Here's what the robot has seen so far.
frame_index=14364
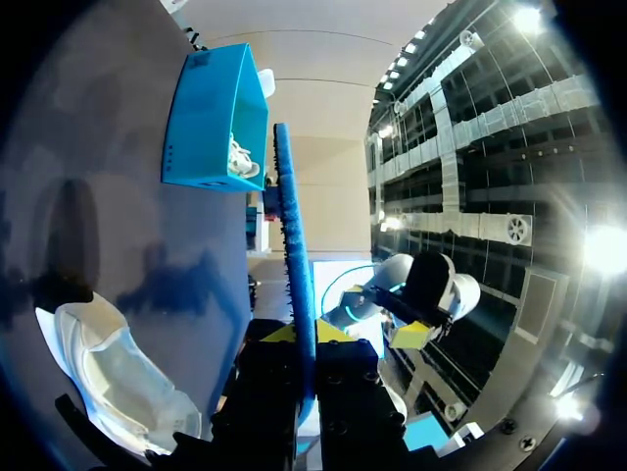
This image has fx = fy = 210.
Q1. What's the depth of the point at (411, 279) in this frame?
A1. about 0.27 metres

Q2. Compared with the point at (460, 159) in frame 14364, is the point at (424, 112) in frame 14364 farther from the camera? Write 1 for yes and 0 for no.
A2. 1

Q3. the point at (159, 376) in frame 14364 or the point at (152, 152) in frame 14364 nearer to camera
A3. the point at (159, 376) in frame 14364

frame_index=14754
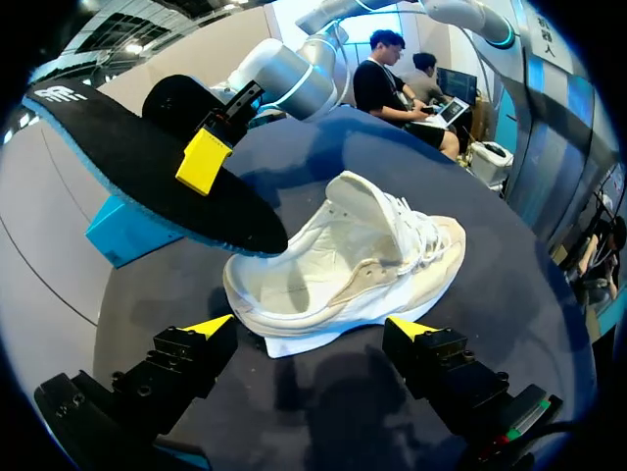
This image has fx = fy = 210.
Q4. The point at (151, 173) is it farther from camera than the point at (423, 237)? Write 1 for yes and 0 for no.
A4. 0

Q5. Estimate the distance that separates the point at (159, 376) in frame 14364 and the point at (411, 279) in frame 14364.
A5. about 0.35 metres

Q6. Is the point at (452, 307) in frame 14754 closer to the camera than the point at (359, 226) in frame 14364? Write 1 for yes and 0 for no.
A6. 1

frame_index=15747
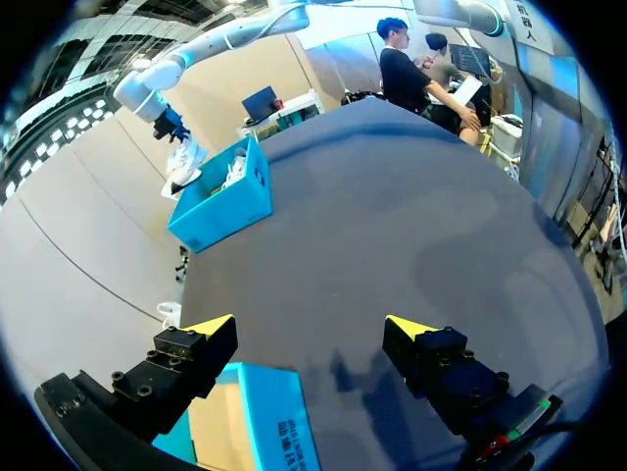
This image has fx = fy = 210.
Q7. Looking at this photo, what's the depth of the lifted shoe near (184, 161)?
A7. about 0.54 metres

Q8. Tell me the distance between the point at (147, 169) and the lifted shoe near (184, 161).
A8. about 2.04 metres

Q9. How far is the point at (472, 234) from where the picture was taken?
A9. about 0.31 metres

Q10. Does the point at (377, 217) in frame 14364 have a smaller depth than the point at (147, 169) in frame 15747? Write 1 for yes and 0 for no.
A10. 0

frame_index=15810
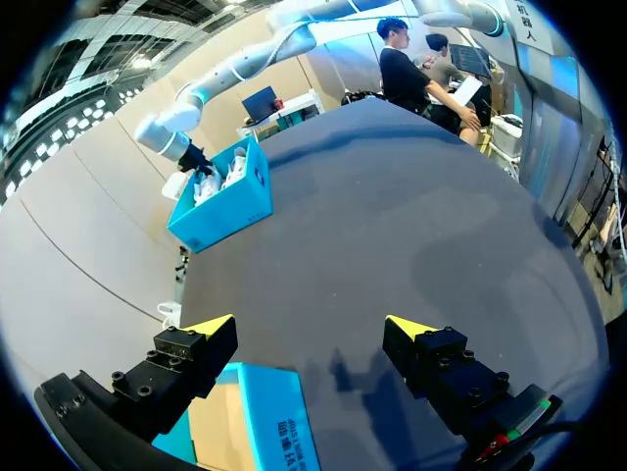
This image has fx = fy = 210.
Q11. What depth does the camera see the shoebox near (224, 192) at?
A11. about 0.48 metres

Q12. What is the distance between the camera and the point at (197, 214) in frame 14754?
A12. about 0.09 metres

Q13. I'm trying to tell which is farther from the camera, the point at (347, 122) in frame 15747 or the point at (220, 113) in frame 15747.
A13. the point at (220, 113) in frame 15747

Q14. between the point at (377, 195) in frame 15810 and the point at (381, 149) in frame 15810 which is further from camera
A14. the point at (381, 149) in frame 15810

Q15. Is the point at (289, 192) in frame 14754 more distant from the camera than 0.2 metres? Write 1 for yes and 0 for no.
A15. 1

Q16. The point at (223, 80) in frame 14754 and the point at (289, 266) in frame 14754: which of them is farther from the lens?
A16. the point at (223, 80) in frame 14754

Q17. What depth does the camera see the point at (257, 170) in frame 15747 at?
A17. about 0.58 metres

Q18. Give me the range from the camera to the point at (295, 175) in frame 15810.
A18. about 0.65 metres

